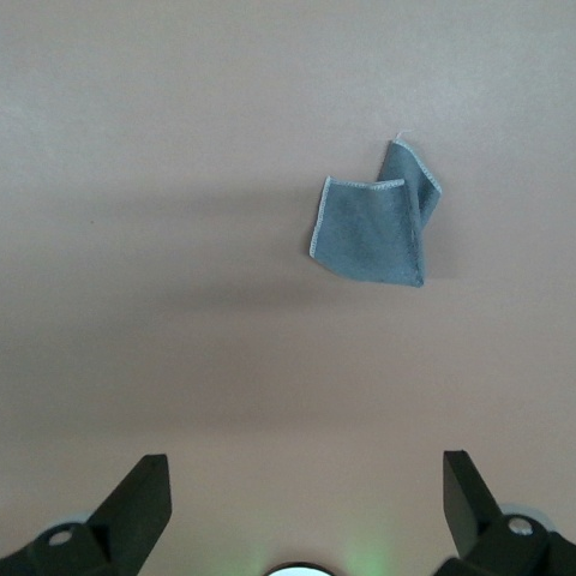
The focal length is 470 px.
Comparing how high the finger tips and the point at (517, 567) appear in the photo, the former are higher.
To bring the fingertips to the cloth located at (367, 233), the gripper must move 44 mm right, 81 mm up and 348 mm forward.
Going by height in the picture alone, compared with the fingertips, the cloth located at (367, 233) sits higher.
